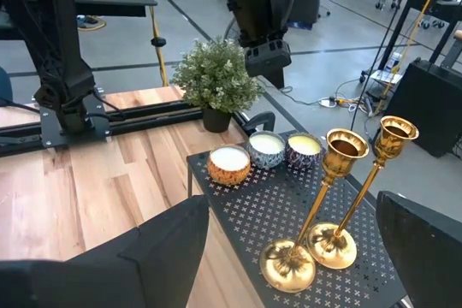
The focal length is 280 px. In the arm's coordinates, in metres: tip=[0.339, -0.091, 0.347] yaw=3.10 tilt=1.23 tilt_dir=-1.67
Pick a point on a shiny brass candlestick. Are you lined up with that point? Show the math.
Shiny brass candlestick: at (287, 263)
Spot straight below the gripper: below the picture
Gap right in the picture ≈ 0.044 m
Gap up in the picture ≈ 0.091 m
Picture right, in the arm's axes = (cos(yaw), sin(yaw)) = (cos(3.10), sin(3.10)) = (-0.999, 0.042)
Picture up, in the arm's axes = (-sin(yaw), cos(yaw)) = (-0.042, -0.999)
Move = gap right × picture right + gap up × picture up = 0.044 × (-0.999, 0.042) + 0.091 × (-0.042, -0.999) = (-0.048, -0.089) m
Goal = tip + move = (0.339, -0.091) + (-0.048, -0.089) = (0.291, -0.180) m
Length of the move = √((-0.048)² + (-0.089)²) = 0.101 m
Lined up (within 0.02 m)? 0.101 ≥ 0.02, so no
